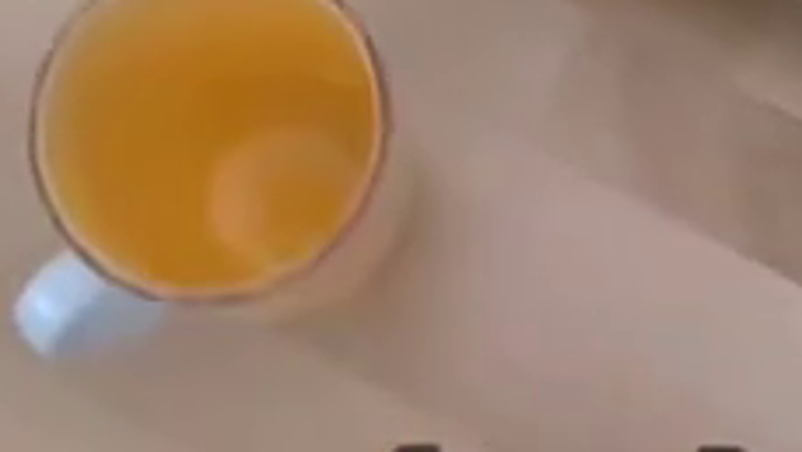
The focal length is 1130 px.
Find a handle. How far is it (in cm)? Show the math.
Location: (75, 313)
Opposite edges: (25, 285), (116, 338)
Span in the image = √((116 - 25)² + (338 - 285)²) = 105 px
Actual span ≈ 2.8 cm
Depth = focal length · actual span / span in the image = 1130 · 2.8 / 105 = 30.1 cm
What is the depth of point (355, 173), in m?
0.37
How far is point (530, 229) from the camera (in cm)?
36.4
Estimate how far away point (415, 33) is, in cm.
37.4
